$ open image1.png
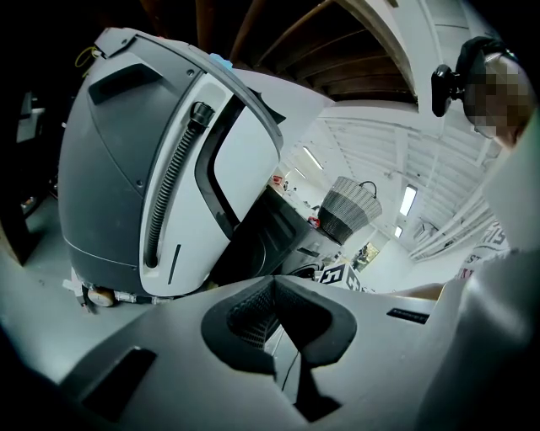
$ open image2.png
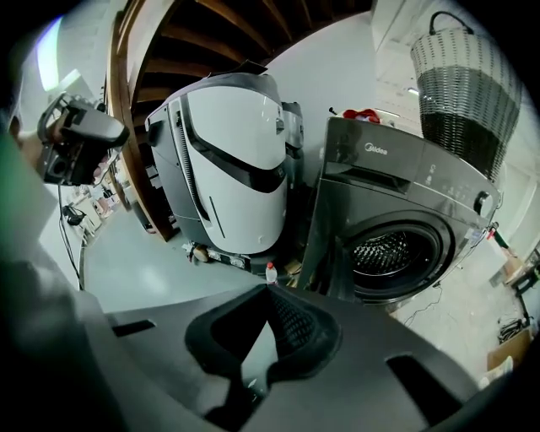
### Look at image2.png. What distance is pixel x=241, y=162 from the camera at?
Pixel x=241, y=162 appears at a camera distance of 435 millimetres.

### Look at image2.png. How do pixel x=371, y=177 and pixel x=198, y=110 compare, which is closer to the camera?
Between pixel x=371, y=177 and pixel x=198, y=110, the one more in the foreground is pixel x=371, y=177.

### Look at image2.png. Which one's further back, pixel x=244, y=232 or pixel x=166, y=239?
Checking pixel x=244, y=232 against pixel x=166, y=239, the farther from the camera turns out to be pixel x=166, y=239.

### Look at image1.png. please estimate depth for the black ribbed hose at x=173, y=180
The black ribbed hose at x=173, y=180 is at a depth of 239 millimetres.

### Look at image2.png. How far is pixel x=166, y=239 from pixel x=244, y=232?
The Euclidean distance from pixel x=166, y=239 to pixel x=244, y=232 measures 1115 millimetres.

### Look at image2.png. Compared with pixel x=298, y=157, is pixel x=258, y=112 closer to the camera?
Yes.

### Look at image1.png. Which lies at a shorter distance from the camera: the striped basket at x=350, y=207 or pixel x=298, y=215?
The nearer to the camera, of the striped basket at x=350, y=207 and pixel x=298, y=215, is pixel x=298, y=215.

